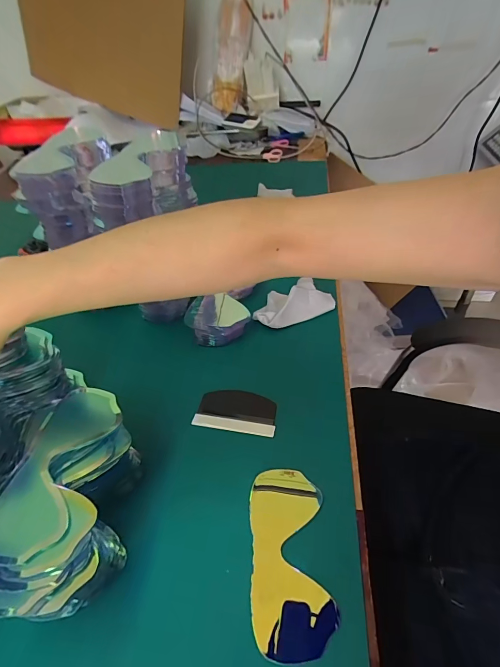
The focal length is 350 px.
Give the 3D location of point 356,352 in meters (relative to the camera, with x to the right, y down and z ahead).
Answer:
(0.330, 0.059, 1.075)

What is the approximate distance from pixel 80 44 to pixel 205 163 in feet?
2.21

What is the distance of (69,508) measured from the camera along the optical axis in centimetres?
25.9

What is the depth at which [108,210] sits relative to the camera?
358 millimetres

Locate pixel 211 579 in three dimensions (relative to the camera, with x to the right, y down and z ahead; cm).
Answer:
(-3.2, 20.3, 28.7)

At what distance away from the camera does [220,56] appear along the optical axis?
0.88m

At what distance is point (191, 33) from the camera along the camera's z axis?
0.87 meters

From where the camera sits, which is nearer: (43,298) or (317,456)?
(43,298)

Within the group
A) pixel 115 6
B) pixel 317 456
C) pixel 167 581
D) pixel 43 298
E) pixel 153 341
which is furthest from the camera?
pixel 115 6

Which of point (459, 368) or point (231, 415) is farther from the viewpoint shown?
point (459, 368)

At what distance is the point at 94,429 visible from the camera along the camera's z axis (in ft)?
1.28

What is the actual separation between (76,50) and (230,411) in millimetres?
1362

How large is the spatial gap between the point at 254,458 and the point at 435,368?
3.457 ft

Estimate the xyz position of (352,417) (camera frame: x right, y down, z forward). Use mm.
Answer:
(114, 93, 386)

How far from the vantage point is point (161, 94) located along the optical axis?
1248mm

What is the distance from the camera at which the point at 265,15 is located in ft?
2.99

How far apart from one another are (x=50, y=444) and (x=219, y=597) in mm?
223

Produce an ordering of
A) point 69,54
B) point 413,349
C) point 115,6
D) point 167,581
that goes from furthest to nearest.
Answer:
point 69,54, point 115,6, point 413,349, point 167,581

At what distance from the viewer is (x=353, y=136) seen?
1162mm

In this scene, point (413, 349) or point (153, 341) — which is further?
point (413, 349)

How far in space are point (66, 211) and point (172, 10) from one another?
2.593 feet

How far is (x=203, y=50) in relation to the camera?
900 mm

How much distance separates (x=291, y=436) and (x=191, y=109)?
90.0 centimetres
